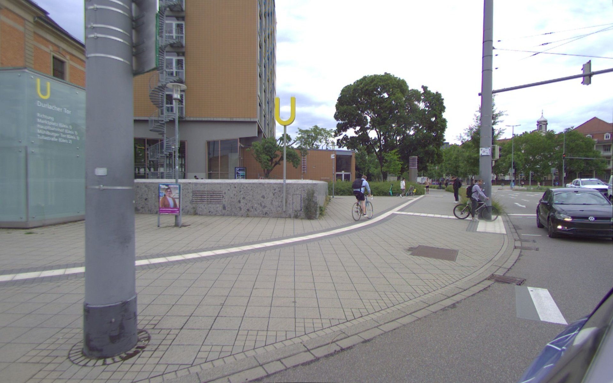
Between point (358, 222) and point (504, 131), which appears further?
point (504, 131)

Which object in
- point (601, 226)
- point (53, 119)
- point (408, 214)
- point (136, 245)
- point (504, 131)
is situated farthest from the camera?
point (504, 131)

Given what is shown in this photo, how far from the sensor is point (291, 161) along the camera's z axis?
32705mm

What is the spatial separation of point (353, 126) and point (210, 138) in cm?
3837

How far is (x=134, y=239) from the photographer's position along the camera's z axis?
7.43 meters

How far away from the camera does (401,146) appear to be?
165 ft

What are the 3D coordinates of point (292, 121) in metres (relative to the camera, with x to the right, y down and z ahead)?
(-0.38, -2.40, 11.91)

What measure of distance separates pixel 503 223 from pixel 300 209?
7.88m

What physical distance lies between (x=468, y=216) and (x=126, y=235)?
12987 millimetres

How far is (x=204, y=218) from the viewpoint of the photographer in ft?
36.9

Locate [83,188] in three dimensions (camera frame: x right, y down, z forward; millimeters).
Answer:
(-7195, 13, 10426)

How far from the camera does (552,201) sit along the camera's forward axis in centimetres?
999

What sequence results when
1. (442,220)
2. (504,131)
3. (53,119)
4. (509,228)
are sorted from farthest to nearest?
(504,131), (442,220), (509,228), (53,119)

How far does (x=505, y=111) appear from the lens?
21.0 meters

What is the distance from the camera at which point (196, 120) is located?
3378cm

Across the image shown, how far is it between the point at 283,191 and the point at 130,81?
29.7 feet

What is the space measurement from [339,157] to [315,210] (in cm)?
3289

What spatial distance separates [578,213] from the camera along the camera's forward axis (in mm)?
8795

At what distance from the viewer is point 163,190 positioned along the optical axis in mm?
9396

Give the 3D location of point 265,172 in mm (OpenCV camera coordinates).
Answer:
(-4000, -1584, 34026)

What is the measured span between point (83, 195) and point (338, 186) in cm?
2404

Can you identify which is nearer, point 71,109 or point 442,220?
point 71,109
